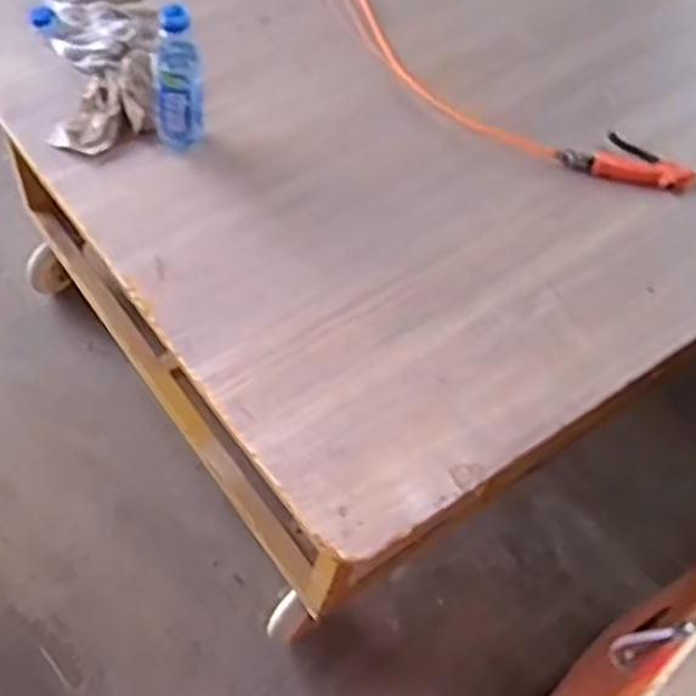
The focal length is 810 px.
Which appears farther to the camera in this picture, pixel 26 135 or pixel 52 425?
pixel 52 425

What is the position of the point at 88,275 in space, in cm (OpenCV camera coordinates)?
(-56.2, -15.8, 170.7)

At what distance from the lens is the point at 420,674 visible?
1635mm

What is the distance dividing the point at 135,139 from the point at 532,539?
1.18 m

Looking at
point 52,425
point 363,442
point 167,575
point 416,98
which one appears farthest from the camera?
point 52,425

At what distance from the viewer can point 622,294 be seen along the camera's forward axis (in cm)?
117.7

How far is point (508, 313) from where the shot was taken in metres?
1.14

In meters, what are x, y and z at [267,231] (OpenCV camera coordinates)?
(-0.122, -0.174, 1.218)

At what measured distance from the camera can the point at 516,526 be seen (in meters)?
1.80

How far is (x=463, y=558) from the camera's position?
1.80 m

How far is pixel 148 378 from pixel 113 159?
50.8cm

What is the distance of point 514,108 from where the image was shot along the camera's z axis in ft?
5.16

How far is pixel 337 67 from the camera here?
1.44 meters

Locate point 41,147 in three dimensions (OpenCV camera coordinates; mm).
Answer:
(-468, -307, 1210)

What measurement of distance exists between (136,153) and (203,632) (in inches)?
35.70

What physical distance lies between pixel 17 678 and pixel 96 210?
0.91m

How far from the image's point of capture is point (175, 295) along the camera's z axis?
107.3 cm

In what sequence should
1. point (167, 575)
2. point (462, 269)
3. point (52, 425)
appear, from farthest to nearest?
point (52, 425), point (167, 575), point (462, 269)

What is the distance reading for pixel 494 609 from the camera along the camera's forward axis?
165.5cm

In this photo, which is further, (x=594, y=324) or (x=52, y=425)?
(x=52, y=425)

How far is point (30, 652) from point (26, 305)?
85.4 cm

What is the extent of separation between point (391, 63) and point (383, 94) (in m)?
0.06

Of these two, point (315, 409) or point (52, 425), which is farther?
point (52, 425)
